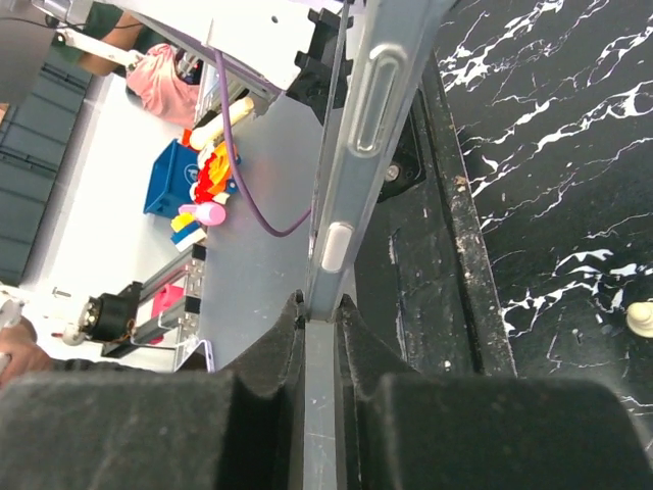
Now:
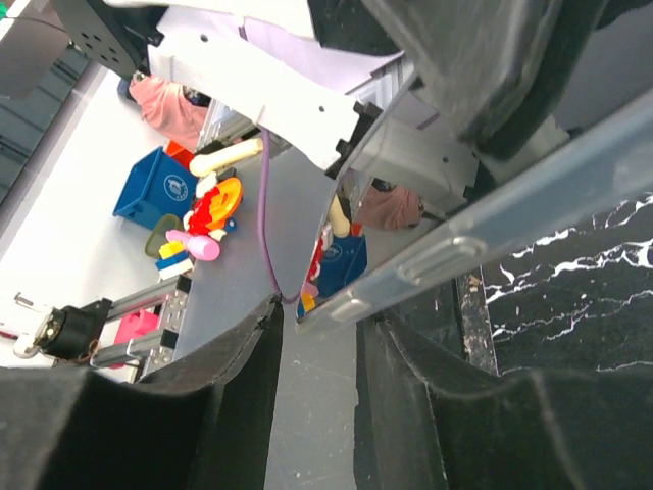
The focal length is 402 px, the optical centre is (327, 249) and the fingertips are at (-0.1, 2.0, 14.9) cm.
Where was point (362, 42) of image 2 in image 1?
out of view
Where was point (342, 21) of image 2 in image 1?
out of view
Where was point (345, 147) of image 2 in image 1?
[304, 59]
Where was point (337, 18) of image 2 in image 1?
out of view
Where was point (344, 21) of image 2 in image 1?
out of view
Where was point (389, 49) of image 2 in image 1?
out of view
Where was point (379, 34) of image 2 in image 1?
out of view
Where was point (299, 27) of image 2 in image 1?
out of view
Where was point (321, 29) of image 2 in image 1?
out of view
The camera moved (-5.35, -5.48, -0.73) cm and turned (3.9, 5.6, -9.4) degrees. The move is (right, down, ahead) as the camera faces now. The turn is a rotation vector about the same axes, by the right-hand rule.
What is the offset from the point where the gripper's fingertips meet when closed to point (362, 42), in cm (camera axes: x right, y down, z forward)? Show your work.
Same point in image 1: out of view, so can't triangulate
Estimated depth ≈ 23.2 cm
Right of the camera ≈ 2.1 cm
Down from the camera ≈ -12.1 cm
From the fingertips = (right, down, depth) - fingertips = (2.1, -12.1, 23.2) - (-0.1, 2.0, 14.9) = (2.2, -14.1, 8.3) cm
Is that point where the fingertips would close? no
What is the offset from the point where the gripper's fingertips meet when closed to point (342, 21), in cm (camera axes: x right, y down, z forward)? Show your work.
Same point in image 1: out of view, so can't triangulate
Estimated depth ≈ 22.5 cm
Right of the camera ≈ 0.9 cm
Down from the camera ≈ -12.9 cm
From the fingertips = (right, down, depth) - fingertips = (0.9, -12.9, 22.5) - (-0.1, 2.0, 14.9) = (1.0, -14.9, 7.6) cm
Is that point where the fingertips would close? no
